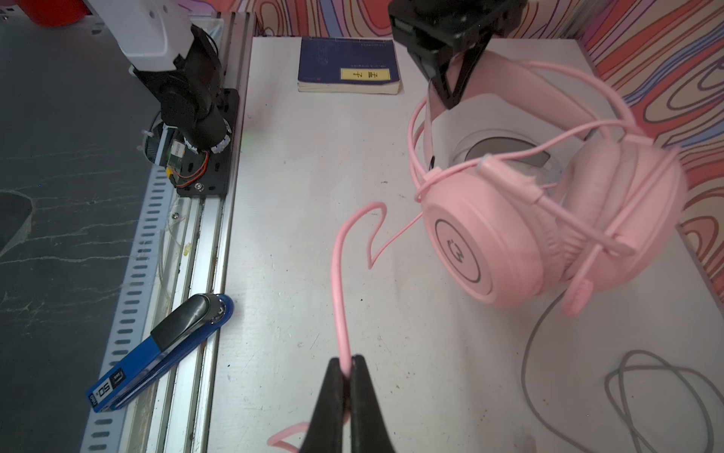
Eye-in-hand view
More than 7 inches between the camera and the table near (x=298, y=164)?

Yes

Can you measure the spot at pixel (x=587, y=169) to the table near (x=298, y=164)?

Roughly 35 centimeters.

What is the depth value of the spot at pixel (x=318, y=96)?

That's 47 centimeters.

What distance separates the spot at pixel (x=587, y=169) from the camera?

It's about 16 centimeters away.

